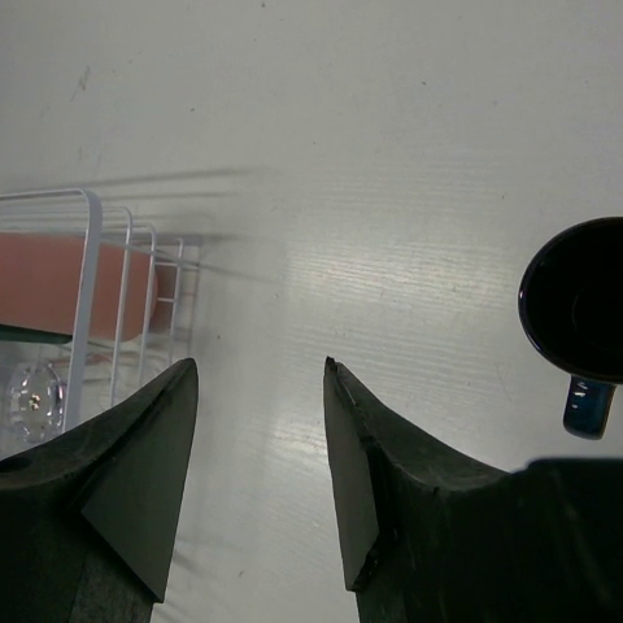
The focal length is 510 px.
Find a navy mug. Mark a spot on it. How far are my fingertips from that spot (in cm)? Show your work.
Where the fingertips would meet: at (258, 371), depth ≈ 14.9 cm
Navy mug: at (601, 286), depth ≈ 24.3 cm
Forward = object depth - fingertip depth = 24.3 - 14.9 = 9.4 cm
Right of the fingertips ≈ 16.2 cm
Down from the fingertips ≈ -2.9 cm
Distance = sqrt(forward^2 + right^2 + down^2) = sqrt(9.4^2 + 16.2^2 + (-2.9)^2) = 19.0 cm
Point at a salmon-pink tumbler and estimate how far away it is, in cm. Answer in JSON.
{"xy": [16, 279], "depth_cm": 33.7}
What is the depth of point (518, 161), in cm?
28.4
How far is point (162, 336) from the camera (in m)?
0.44
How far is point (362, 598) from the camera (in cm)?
8.1
